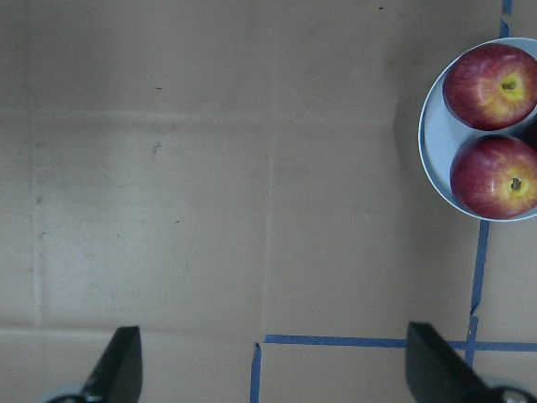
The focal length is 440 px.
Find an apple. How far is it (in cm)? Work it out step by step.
Pixel: (490, 86)
Opposite edges: (489, 43), (489, 130)
Apparent size = 130 - 43 = 87 px
Physical size ≈ 7.9 cm
Distance = focal length · physical size / apparent size = 440 · 7.9 / 87 = 40.0 cm
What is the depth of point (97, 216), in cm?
46.6
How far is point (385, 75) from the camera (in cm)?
44.6
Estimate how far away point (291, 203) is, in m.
0.463
